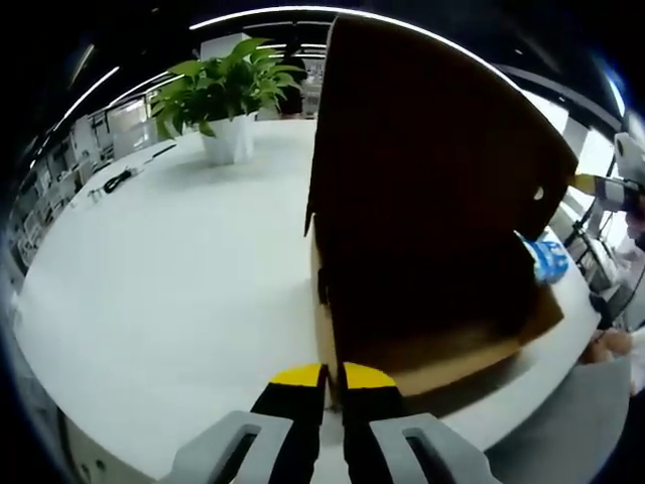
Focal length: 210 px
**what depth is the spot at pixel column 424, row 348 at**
0.184 meters

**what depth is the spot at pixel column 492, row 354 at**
0.177 meters

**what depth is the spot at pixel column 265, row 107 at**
0.405 meters

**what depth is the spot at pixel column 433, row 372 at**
0.167 meters

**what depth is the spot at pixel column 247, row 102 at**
0.352 meters

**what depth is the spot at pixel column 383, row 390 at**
0.077 meters

